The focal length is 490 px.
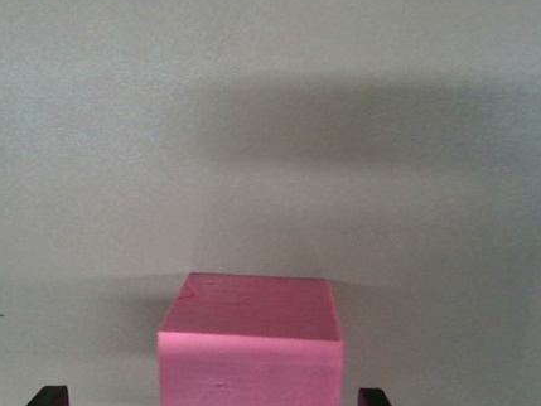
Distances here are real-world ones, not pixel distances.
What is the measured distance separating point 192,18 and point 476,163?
0.412 feet

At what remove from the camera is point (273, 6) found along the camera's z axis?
0.625 feet

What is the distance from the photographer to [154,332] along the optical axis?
0.214 metres

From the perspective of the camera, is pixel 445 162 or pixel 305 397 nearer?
pixel 305 397

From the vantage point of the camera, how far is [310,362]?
154mm

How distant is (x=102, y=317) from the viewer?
213mm

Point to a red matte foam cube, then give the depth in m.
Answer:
(251, 396), 0.156 m

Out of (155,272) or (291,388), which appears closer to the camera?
(291,388)

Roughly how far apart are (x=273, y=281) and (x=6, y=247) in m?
0.117

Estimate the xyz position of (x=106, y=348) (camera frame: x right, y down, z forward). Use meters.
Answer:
(-0.075, 0.066, 0.216)

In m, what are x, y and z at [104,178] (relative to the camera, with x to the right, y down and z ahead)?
(-0.070, -0.010, 0.202)

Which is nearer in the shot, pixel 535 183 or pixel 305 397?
pixel 305 397

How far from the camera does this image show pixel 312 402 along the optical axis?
6.17 inches

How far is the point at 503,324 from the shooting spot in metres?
0.213

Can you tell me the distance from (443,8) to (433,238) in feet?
0.294

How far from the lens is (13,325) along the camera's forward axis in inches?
8.41

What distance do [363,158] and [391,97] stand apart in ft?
0.084

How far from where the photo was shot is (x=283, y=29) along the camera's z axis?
192 millimetres
